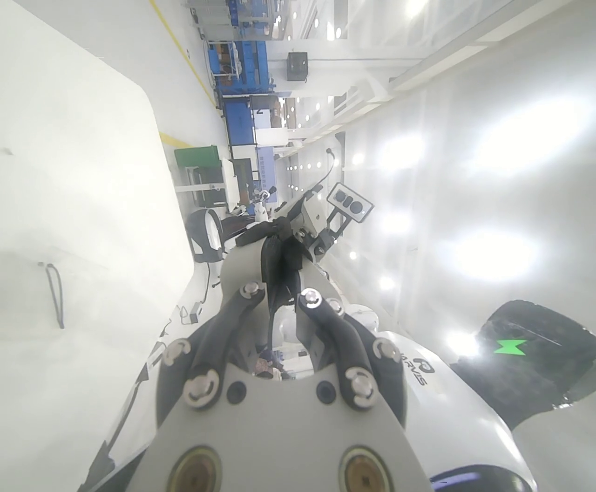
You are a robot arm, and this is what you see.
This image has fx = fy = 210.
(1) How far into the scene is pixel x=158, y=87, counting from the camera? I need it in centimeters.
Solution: 238.9
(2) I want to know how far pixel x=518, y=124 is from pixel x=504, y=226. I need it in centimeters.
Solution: 218.6
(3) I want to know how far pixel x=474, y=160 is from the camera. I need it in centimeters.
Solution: 513.2
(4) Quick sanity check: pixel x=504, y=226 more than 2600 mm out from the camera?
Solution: yes
